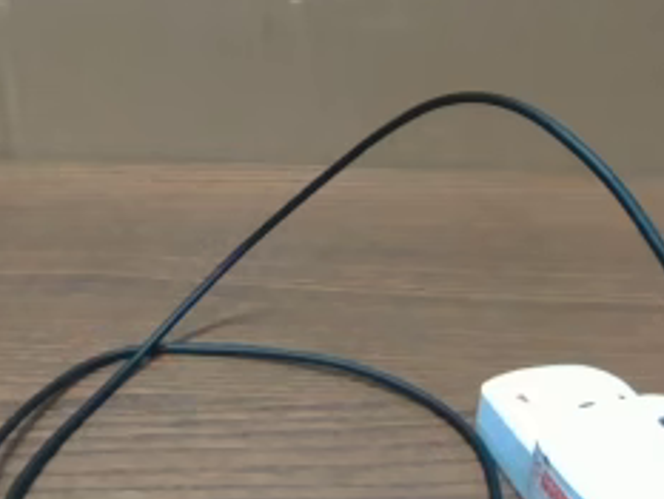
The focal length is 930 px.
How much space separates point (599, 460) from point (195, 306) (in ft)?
0.74

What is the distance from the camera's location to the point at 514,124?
0.62 meters

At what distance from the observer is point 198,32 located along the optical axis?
1.923 feet

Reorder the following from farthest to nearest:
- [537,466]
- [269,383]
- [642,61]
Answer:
1. [642,61]
2. [269,383]
3. [537,466]

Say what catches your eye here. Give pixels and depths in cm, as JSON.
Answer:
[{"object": "socket", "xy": [582, 480], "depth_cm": 30.6}]

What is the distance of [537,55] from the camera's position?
60.4 centimetres

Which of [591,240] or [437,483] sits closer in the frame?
[437,483]

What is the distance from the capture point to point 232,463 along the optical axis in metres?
0.37

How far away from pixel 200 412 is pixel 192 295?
0.08 meters

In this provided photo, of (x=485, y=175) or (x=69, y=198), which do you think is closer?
(x=69, y=198)

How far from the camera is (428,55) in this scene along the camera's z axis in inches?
23.64

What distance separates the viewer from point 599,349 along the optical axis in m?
0.46

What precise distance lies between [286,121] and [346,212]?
0.09 meters

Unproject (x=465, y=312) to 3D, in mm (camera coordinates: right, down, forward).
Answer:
(66, 31, 478)

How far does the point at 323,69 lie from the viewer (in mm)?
602

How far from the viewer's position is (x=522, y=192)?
1.987 feet

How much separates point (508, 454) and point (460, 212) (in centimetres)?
23.5

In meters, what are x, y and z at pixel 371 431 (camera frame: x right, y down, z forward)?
(0.015, 0.075, 0.393)
